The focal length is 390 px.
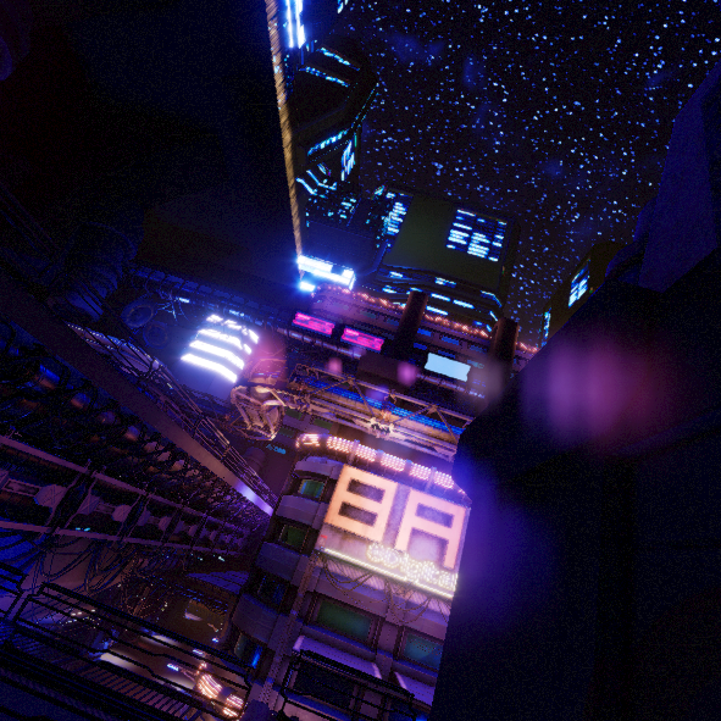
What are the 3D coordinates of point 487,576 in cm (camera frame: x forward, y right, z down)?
(391, 129, 220)

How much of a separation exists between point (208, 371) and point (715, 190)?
6018cm

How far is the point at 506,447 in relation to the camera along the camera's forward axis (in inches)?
156

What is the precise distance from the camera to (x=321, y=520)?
74.1ft

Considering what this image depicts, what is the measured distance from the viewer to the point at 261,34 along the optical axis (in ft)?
190

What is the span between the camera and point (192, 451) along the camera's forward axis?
733 inches

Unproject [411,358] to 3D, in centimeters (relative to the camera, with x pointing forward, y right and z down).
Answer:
(5961, 782, -34)

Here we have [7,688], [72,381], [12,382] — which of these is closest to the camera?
[7,688]

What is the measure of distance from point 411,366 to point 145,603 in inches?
1973

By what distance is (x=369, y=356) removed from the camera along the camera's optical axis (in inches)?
1172

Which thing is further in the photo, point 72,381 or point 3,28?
point 3,28

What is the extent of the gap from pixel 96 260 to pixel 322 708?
2214 inches

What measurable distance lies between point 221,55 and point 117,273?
3271cm

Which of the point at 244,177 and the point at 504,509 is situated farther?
the point at 244,177

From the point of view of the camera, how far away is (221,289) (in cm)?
6153

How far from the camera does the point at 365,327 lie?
2649 inches

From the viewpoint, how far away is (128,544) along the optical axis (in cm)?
2096

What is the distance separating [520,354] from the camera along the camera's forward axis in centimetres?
6561

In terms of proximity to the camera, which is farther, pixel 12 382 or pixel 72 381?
pixel 72 381

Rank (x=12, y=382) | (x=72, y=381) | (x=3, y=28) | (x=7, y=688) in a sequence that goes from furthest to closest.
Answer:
1. (x=3, y=28)
2. (x=72, y=381)
3. (x=12, y=382)
4. (x=7, y=688)

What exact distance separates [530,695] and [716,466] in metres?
1.92

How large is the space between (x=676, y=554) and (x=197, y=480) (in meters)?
24.4

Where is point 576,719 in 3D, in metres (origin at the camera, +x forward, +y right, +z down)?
(2.05, 1.17, 1.94)
